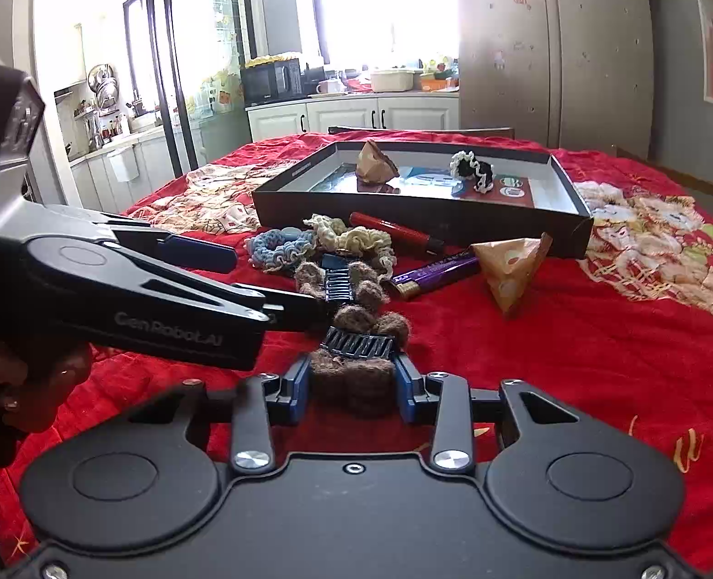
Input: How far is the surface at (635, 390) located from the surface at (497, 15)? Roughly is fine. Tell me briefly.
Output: Just about 1.47m.
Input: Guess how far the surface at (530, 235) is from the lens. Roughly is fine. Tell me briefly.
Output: The surface at (530, 235) sits about 0.25m away.
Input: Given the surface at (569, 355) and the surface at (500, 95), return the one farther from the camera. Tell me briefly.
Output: the surface at (500, 95)
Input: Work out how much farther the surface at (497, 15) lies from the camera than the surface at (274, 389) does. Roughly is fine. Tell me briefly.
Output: The surface at (497, 15) sits 0.84m further back.
